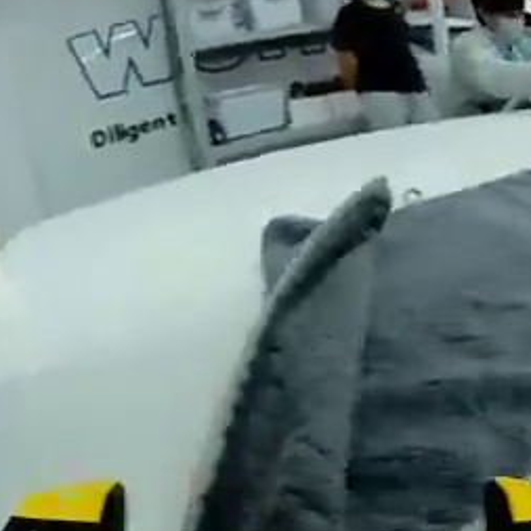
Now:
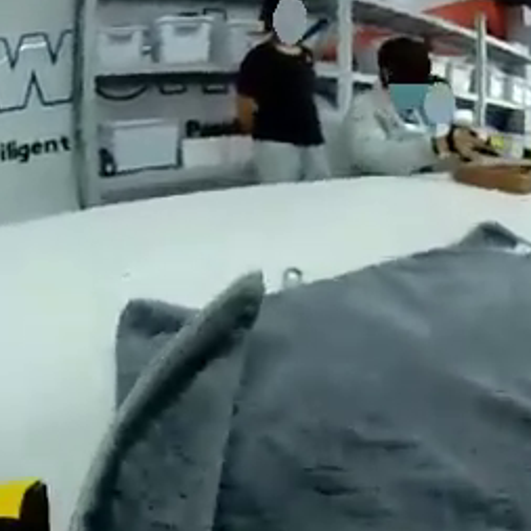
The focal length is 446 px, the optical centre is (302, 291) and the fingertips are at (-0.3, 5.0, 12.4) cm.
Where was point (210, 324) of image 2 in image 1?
[346, 221]
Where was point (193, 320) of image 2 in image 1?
[331, 218]
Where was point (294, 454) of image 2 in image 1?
[424, 315]
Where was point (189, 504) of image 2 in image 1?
[336, 351]
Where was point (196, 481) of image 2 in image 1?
[341, 335]
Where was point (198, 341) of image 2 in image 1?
[336, 234]
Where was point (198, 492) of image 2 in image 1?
[343, 342]
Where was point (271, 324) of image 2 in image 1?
[397, 229]
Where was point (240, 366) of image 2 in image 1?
[373, 257]
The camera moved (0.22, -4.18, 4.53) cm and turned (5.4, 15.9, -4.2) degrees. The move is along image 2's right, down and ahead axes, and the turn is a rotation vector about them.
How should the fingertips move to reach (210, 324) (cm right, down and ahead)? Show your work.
In image 1: (346, 221)
Lens distortion: small
Corrected for the turn = (346, 221) rotated by (-5.4, -15.9, 4.2) degrees = (225, 262)
Disparity in y = 262 - 324 = -62 px
Pixels from centre = 262 - 291 = -29 px
Depth = (focal length * move down - pixels from centre * move ahead) / disparity = (446 * (-4.18) - (-29) * 4.53) / (-62) = (-1864.28 - (-131.37)) / (-62) = -1732.91 / (-62) = 28.0 cm
Right of the camera = (x - centre x) * depth / focal length = (210 - 302) * 28.0 / 446 = -5.8 cm
Down from the camera = (y - centre y) * depth / focal length = (324 - 291) * 28.0 / 446 = 2.1 cm
Offset = (right, down, depth) - fingertips = (-5.8, 2.1, 28.0) - (-0.3, 5.0, 12.4) = (-5.5, -2.9, 15.6) cm
Between the fingers? no
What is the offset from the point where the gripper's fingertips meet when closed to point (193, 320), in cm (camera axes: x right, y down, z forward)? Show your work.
In image 1: (331, 218)
Lens distortion: small
Corrected for the turn = (331, 218) rotated by (-5.4, -15.9, 4.2) degrees = (210, 258)
Disparity in y = 258 - 320 = -62 px
Pixels from centre = 258 - 291 = -33 px
Depth = (focal length * move down - pixels from centre * move ahead) / disparity = (446 * (-4.18) - (-33) * 4.53) / (-62) = (-1864.28 - (-149.49)) / (-62) = -1714.79 / (-62) = 27.7 cm
Right of the camera: about -6.9 cm
Down from the camera: about 1.9 cm
Offset = (right, down, depth) - fingertips = (-6.9, 1.9, 27.7) - (-0.3, 5.0, 12.4) = (-6.6, -3.1, 15.3) cm
Between the fingers? no
